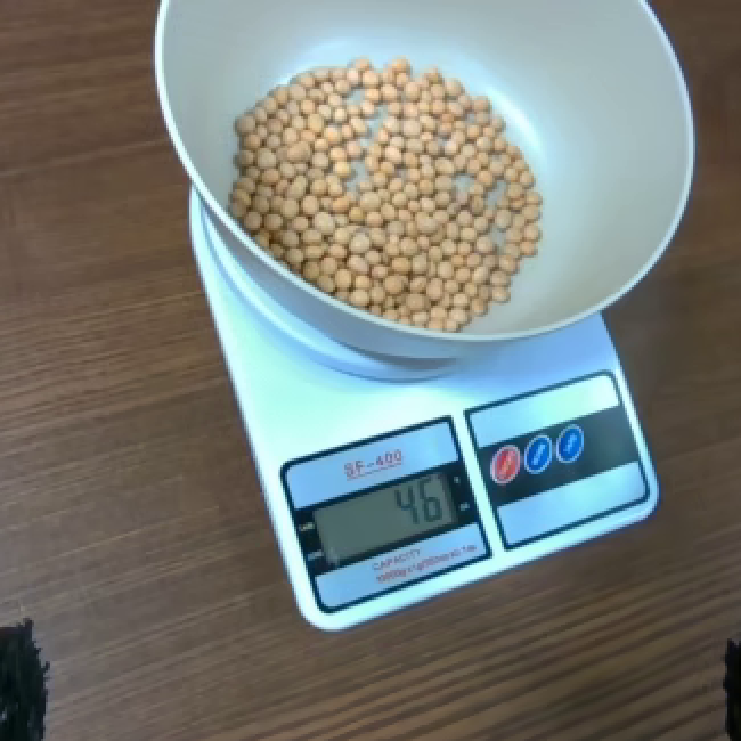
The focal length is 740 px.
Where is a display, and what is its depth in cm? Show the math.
Position in the image: (397, 511)
Endpoints: (319, 539), (449, 496)
Size in pixels = sqrt((449 - 319)^2 + (539 - 496)^2) = 137 px
Physical size ≈ 5.0 cm
Distance from the camera = focal length * physical size / size in pixels = 740 * 5.0 / 137 = 27.0 cm
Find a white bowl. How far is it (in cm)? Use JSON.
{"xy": [571, 64], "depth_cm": 27.4}
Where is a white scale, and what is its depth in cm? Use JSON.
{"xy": [443, 470], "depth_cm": 27.6}
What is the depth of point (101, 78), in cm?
30.7
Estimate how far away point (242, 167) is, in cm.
26.0
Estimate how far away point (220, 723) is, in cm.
25.5
